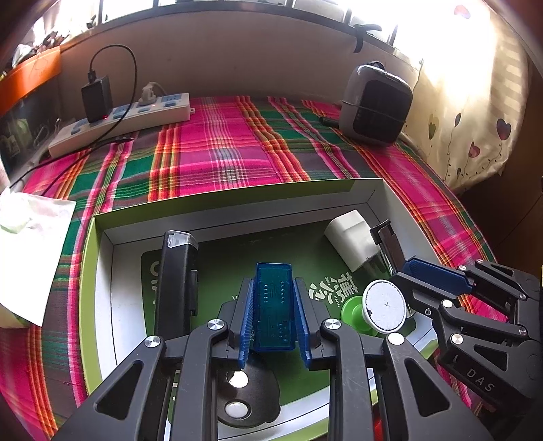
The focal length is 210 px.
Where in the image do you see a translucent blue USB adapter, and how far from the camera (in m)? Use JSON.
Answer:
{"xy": [274, 313], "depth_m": 0.109}

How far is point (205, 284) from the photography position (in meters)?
0.13

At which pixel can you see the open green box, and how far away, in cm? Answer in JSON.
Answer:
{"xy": [237, 195], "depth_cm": 13.7}

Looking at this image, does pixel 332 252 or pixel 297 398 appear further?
pixel 332 252

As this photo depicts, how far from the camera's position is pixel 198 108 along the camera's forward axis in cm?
29.7

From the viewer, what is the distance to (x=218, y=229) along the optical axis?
5.93 inches

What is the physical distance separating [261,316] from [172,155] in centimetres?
19.0

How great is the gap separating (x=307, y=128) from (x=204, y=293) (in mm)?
289

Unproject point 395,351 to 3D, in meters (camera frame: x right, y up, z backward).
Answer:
(0.045, -0.044, -0.057)

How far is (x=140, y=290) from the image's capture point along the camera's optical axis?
11.5cm

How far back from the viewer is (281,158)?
22.9 centimetres

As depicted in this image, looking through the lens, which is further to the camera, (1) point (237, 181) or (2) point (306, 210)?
(1) point (237, 181)

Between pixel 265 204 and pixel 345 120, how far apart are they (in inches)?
9.33

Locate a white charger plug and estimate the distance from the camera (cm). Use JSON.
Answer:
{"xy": [353, 239], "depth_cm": 14.3}

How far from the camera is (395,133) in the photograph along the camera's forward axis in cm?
28.4

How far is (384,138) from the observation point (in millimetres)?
295

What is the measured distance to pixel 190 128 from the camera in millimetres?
247

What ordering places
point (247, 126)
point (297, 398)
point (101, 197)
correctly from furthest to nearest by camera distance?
point (247, 126), point (101, 197), point (297, 398)

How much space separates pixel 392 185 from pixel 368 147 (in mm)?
97

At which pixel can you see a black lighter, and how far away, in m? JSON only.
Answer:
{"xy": [178, 281], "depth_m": 0.101}

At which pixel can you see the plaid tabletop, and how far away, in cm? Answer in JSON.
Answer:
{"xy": [217, 149], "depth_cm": 22.2}

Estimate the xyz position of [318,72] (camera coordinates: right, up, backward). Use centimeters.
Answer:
(10.8, 36.2, -37.1)
